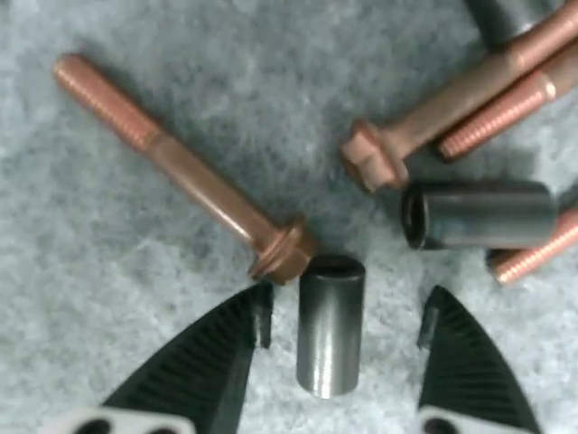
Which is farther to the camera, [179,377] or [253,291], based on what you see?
[253,291]

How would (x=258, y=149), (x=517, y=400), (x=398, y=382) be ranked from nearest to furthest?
(x=517, y=400) → (x=258, y=149) → (x=398, y=382)

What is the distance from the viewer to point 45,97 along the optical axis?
0.095 m

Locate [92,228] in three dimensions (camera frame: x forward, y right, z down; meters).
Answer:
(0.104, -0.053, 0.003)

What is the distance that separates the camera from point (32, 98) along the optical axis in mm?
94

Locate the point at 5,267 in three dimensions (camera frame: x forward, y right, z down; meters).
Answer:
(0.104, -0.075, 0.013)

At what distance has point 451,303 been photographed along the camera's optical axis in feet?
0.365

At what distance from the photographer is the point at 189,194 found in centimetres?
9.7

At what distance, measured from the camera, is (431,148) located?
10.7 cm

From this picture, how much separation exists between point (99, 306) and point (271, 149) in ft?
0.205

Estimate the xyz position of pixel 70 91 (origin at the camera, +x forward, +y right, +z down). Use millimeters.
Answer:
(90, -50, -28)

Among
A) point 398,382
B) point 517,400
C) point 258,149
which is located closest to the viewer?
point 517,400

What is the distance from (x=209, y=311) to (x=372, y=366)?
2.03 inches

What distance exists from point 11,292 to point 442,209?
0.112 meters

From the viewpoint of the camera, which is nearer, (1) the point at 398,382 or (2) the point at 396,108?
(2) the point at 396,108

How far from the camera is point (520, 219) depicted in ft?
0.327

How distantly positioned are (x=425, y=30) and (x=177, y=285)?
0.296ft

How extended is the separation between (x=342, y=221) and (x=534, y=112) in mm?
58

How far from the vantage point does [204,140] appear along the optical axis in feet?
0.330

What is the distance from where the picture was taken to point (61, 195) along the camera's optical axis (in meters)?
0.101

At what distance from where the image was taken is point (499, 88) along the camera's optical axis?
9.8cm

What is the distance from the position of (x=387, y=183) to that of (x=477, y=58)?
38 mm
